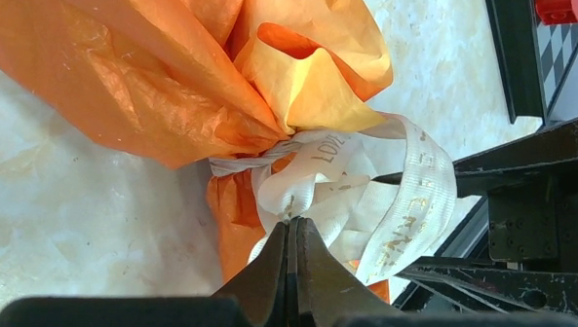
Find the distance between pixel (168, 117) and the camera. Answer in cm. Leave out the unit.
14.2
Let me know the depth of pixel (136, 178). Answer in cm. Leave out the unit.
19.1
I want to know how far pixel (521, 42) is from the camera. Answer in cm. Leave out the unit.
43.4
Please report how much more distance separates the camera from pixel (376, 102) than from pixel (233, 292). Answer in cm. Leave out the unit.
22.9
